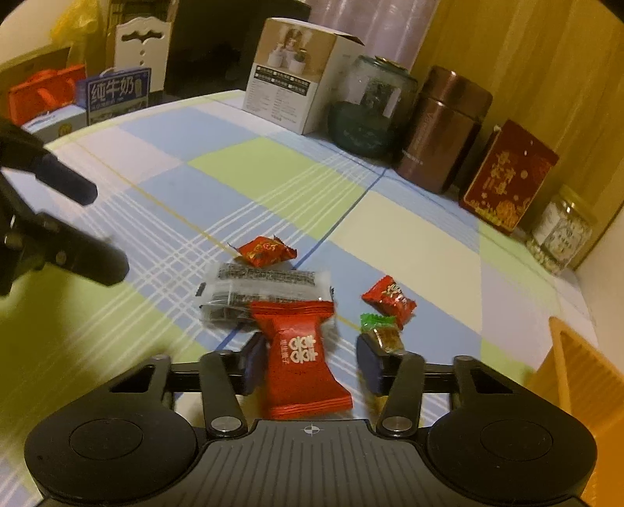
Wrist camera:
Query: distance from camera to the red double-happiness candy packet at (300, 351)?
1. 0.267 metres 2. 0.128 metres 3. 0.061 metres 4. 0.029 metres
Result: 2
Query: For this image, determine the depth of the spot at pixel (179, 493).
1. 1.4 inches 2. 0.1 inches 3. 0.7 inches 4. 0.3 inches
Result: 1
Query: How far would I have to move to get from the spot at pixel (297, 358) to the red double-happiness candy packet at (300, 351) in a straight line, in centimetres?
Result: 0.4 centimetres
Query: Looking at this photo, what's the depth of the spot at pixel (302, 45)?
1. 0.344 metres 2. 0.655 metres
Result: 1
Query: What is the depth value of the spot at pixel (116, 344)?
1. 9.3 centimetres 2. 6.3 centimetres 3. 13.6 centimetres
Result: 3
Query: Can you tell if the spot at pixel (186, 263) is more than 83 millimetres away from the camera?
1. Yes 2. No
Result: 1
